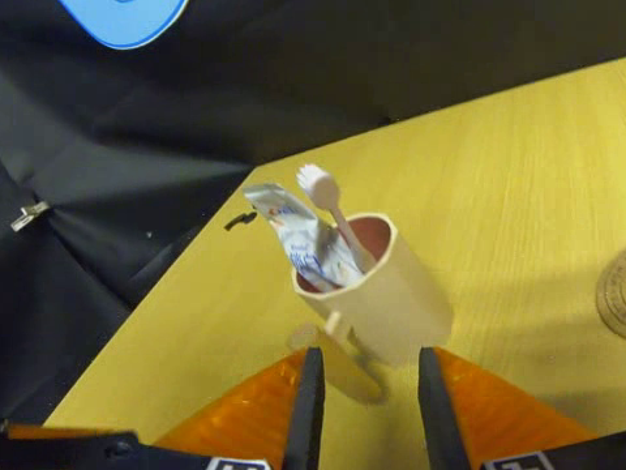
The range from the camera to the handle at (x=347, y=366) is twenty-four centimetres.
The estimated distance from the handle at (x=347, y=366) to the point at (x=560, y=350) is thirteen centimetres.
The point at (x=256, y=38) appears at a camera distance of fifty-one centimetres.
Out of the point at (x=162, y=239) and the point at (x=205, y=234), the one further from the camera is the point at (x=162, y=239).
